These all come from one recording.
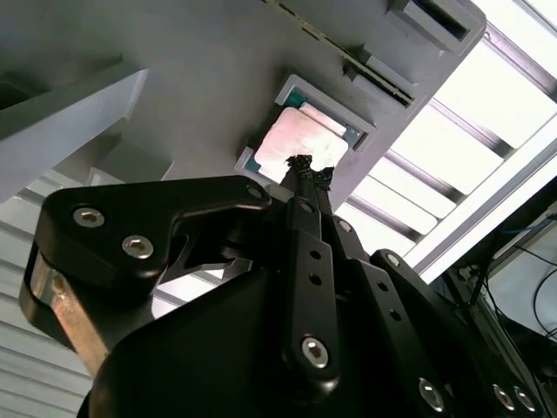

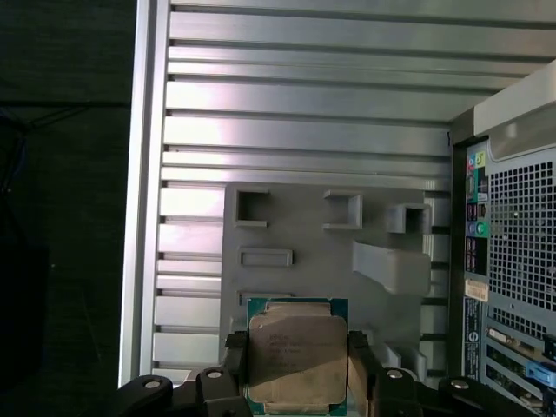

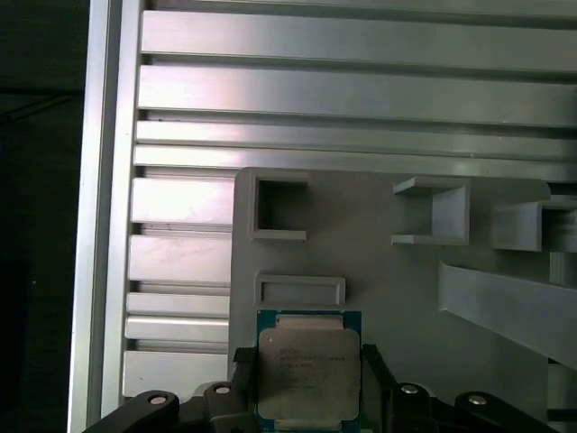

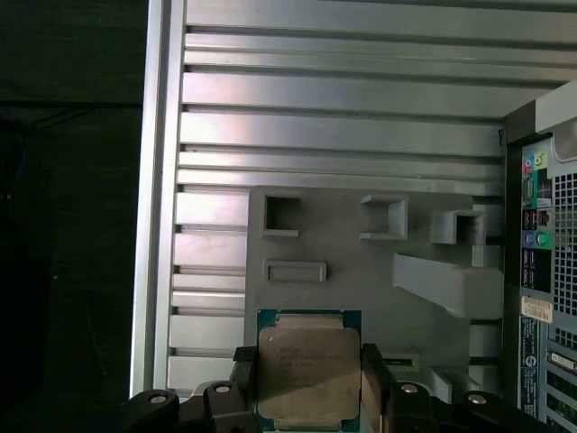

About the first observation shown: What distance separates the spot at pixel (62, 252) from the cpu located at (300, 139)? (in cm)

about 14.5 cm

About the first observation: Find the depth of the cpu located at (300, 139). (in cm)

about 19.4 cm

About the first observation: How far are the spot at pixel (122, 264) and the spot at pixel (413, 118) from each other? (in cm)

about 18.3 cm

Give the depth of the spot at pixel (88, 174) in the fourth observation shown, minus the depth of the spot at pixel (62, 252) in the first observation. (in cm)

113.1 cm

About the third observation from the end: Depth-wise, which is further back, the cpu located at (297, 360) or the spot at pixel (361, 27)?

the spot at pixel (361, 27)

